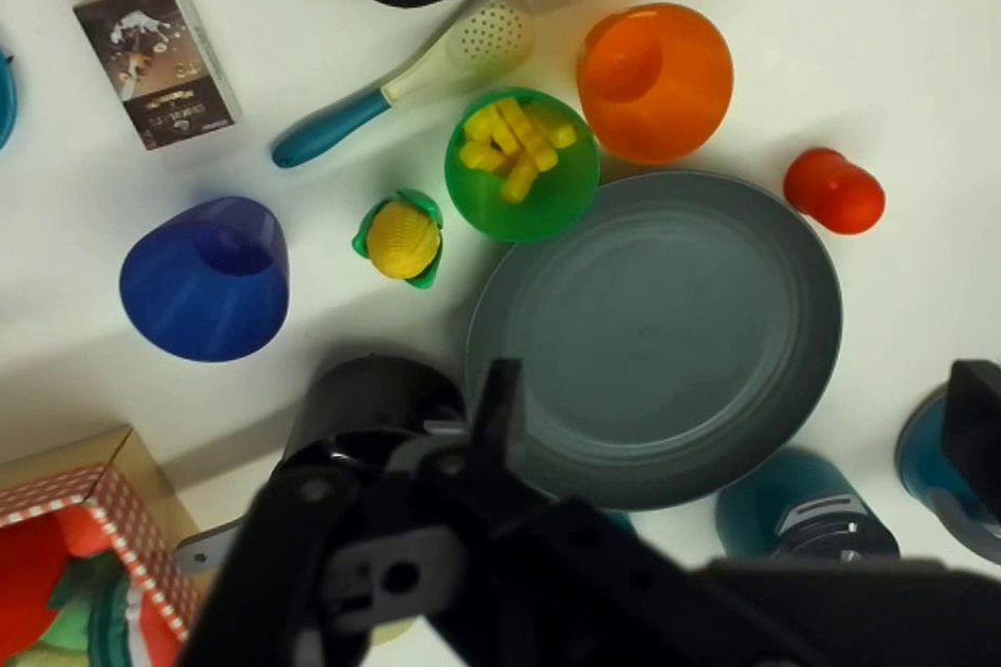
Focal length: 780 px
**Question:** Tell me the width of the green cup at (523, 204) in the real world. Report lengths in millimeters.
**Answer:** 79mm

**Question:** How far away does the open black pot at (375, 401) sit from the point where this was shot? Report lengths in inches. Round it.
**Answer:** The open black pot at (375, 401) sits about 17in away.

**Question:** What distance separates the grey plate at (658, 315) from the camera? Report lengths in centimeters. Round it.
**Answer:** It's roughly 53cm from the lens.

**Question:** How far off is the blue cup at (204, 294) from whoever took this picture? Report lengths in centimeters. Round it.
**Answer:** Depth: 44cm.

